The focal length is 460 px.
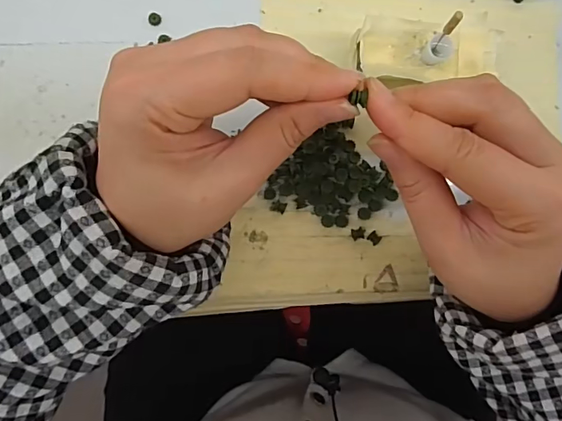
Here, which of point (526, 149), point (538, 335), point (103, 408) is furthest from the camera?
point (103, 408)

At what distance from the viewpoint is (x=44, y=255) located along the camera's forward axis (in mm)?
189

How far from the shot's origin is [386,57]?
24.1 cm

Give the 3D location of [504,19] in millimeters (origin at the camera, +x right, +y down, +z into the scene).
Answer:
(148, -126, 275)

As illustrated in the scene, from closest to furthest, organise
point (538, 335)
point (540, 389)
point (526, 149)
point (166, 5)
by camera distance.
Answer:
point (526, 149)
point (538, 335)
point (540, 389)
point (166, 5)

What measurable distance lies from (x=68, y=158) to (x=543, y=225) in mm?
182

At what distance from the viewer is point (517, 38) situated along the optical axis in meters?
0.277

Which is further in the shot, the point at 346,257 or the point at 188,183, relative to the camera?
the point at 346,257

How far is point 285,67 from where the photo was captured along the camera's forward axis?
15.5cm

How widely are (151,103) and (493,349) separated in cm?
17.0

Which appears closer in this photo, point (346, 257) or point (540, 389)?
point (540, 389)

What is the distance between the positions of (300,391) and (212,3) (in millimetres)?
277

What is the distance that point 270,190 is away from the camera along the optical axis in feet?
0.906

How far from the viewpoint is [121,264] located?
6.95 inches

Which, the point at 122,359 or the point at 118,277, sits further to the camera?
the point at 122,359

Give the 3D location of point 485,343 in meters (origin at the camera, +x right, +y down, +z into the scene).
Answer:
(0.090, 0.058, 0.200)

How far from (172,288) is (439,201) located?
0.367 ft

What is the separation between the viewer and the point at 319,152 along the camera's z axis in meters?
0.266

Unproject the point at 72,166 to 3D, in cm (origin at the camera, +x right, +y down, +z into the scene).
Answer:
(-7.9, -1.8, 18.4)

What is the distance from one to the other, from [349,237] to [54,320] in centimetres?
15.6

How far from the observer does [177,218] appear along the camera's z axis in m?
0.179

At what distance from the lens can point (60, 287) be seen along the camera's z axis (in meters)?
0.187

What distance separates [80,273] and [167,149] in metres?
0.058
